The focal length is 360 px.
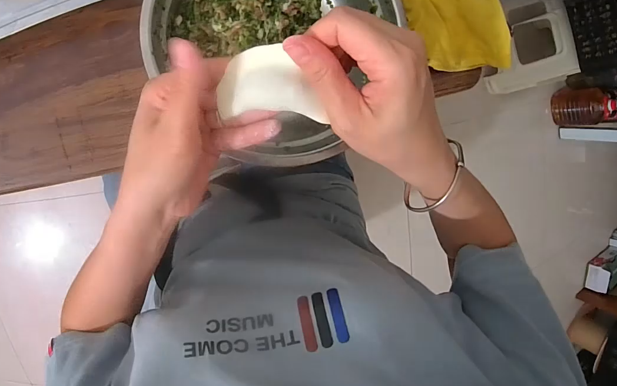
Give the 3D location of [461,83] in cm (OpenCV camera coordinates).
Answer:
(19.3, -12.5, 40.6)

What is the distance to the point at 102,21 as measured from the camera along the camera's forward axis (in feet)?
0.967

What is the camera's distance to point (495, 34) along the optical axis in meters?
0.366

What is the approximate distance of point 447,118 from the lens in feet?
4.190

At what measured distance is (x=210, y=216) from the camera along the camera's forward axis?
463 millimetres

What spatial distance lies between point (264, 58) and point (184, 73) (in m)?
0.048

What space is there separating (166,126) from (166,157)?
0.063ft

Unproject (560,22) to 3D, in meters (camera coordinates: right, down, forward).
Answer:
(0.816, -0.455, 0.833)

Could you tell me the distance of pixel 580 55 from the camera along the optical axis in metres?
0.791

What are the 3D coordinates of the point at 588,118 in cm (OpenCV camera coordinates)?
(126.8, -23.2, 123.7)

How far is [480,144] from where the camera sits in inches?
51.99

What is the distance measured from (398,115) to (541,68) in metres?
1.144

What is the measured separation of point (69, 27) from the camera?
28.5 cm

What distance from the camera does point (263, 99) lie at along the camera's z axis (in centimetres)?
20.7

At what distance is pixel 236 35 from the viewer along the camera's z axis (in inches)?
11.78
